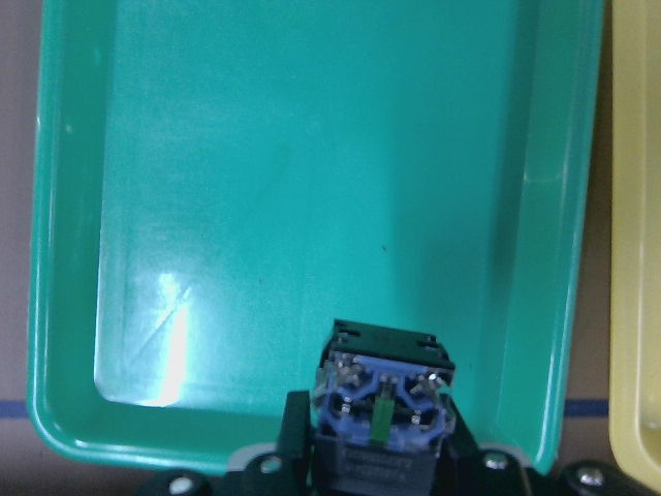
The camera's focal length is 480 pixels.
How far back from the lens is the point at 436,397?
The depth is 13.0 centimeters.
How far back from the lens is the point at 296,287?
The depth is 24.4 centimeters.
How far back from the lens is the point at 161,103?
The depth is 23.9 centimeters.
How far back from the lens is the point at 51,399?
The depth is 22.8 centimeters.
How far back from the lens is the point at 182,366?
The depth is 24.8 centimeters.
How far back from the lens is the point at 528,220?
The depth is 23.4 centimeters.
